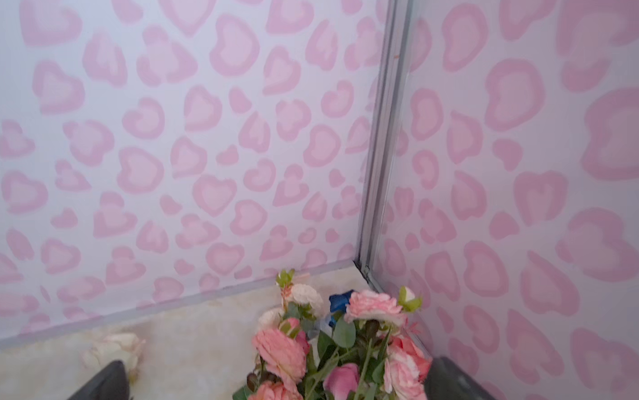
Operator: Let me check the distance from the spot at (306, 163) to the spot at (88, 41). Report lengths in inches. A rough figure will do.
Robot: About 14 inches.
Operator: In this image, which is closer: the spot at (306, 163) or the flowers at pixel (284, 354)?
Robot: It's the flowers at pixel (284, 354).
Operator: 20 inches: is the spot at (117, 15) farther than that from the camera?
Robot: No
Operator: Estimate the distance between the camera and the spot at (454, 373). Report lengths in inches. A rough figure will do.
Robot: The camera is 3 inches from the spot at (454, 373).
